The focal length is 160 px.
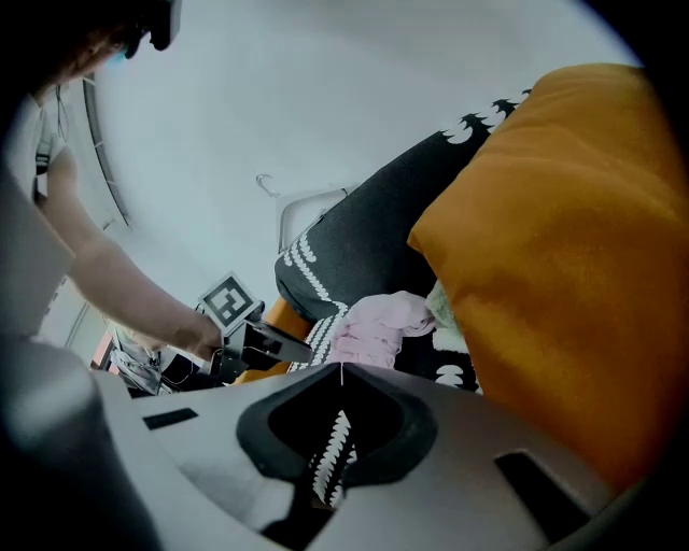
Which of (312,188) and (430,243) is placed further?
(312,188)

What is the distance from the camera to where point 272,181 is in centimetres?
40.9

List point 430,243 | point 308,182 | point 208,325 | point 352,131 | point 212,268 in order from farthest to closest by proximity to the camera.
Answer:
point 212,268
point 308,182
point 352,131
point 208,325
point 430,243

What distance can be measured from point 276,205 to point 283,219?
0.177ft

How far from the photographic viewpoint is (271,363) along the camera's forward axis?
231 mm

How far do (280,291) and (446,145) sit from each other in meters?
0.723

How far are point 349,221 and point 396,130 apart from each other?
215 millimetres

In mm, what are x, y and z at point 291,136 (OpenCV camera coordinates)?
(-128, -335, 300)

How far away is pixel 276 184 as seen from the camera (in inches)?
16.30

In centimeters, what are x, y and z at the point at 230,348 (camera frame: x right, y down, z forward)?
(-16.1, 9.8, 19.1)

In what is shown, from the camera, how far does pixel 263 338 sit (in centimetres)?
21.5

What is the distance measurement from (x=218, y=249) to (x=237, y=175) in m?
0.607

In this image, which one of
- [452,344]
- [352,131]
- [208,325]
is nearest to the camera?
[208,325]

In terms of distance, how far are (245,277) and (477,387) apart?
1172 mm

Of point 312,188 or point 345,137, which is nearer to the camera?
point 345,137

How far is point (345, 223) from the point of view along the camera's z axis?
1.244 ft

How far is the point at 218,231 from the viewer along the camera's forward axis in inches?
27.60

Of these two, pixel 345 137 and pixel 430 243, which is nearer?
pixel 430 243

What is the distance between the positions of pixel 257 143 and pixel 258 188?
0.142 metres

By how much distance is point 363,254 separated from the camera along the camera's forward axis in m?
0.394

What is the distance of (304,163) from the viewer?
34.6 cm

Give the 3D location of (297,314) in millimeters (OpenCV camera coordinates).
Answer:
(-216, 163, 706)

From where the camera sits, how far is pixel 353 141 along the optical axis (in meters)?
0.279
